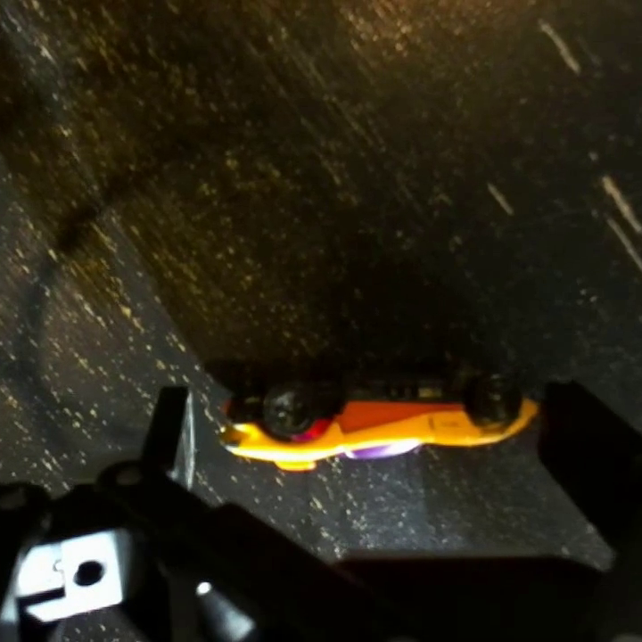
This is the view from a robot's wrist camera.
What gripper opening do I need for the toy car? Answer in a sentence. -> The true width of the toy car is 1.9cm.
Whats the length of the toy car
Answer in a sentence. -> The true length of the toy car, not its pixel size, is 7.5cm.
